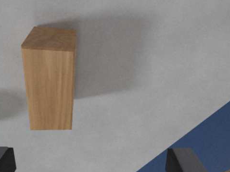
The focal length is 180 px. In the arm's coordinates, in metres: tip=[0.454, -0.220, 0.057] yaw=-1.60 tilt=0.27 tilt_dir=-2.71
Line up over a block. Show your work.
Block: at (49, 77)
Where the gripper would land: (86, 45)
Error right in the image ≈ -0.028 m
Error up in the image ≈ -0.005 m
Image right, in the arm's axes = (cos(yaw), sin(yaw)) = (cos(-1.60), sin(-1.60)) = (-0.029, -1.000)
Image up, in the arm's axes = (-sin(yaw), cos(yaw)) = (1.000, -0.029)
Move = error right × image right + error up × image up = -0.028 × (-0.029, -1.000) + (-0.005) × (1.000, -0.029) = (-0.004, 0.028) m
Goal = tip + move = (0.454, -0.220) + (-0.004, 0.028) = (0.450, -0.192) m
Distance to move = √((-0.004)² + 0.028²) = 0.028 m
Already lined up (within 0.02 m)? 0.028 ≥ 0.02, so no
